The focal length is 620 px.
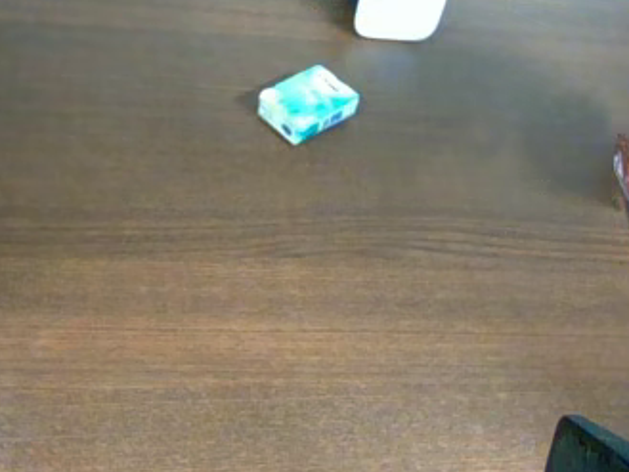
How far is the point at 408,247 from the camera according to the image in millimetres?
494

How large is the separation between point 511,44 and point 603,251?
0.921ft

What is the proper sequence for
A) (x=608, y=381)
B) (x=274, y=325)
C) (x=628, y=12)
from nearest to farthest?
1. (x=274, y=325)
2. (x=608, y=381)
3. (x=628, y=12)

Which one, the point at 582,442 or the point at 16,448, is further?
the point at 16,448

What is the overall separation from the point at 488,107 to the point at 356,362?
0.328 m

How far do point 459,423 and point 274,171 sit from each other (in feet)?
0.783

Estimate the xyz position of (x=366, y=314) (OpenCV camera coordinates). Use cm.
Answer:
(3.5, 5.5, 44.7)

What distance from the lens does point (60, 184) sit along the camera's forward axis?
455mm

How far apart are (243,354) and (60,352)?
11.7cm

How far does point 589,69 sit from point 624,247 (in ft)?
0.836

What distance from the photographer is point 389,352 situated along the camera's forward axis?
0.433 meters

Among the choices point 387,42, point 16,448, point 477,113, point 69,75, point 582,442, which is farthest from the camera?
point 387,42

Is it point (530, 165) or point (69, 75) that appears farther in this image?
point (530, 165)

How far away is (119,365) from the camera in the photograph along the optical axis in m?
0.380

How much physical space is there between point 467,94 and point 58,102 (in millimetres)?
391

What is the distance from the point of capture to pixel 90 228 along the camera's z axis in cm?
43.7

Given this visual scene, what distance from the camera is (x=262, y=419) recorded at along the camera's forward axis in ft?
1.255

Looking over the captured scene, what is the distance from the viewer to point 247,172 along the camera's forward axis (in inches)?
19.90

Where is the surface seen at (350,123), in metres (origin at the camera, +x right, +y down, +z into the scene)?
(0.031, -0.102, 0.571)

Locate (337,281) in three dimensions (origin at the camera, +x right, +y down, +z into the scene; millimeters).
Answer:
(15, 33, 459)

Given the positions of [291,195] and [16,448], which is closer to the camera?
[16,448]

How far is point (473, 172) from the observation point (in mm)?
565

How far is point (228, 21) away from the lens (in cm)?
62.7
